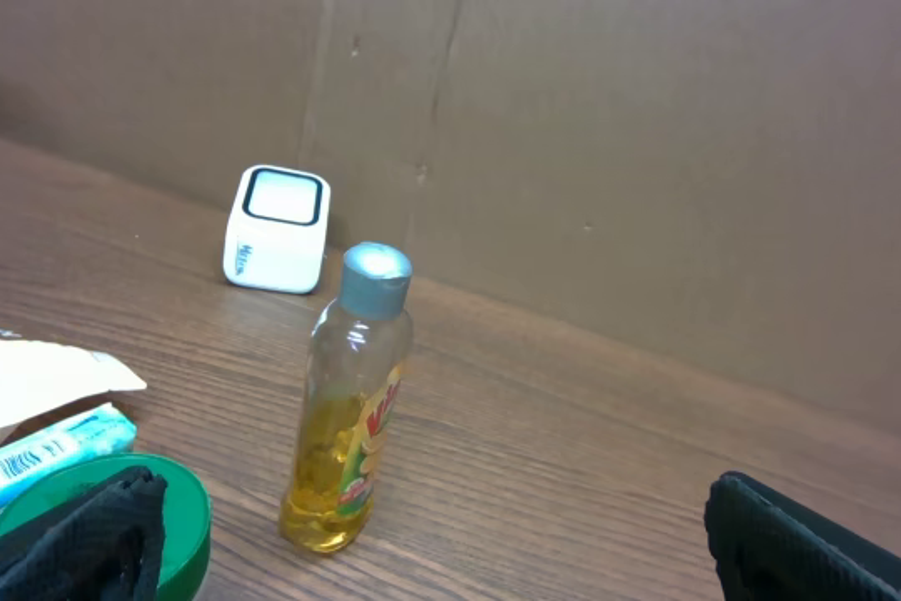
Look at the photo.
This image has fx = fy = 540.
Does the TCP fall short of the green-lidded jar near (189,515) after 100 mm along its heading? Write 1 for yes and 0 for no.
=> 0
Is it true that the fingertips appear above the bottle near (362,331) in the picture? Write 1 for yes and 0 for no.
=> 0
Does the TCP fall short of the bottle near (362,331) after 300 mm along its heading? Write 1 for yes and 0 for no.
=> 0
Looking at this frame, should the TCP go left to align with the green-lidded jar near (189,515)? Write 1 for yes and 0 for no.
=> 1
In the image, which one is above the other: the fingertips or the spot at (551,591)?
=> The fingertips
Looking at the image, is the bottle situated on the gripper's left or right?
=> Left
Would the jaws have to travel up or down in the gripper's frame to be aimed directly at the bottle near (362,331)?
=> Down
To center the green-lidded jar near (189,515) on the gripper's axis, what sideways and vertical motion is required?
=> Left by 93 mm, then down by 80 mm
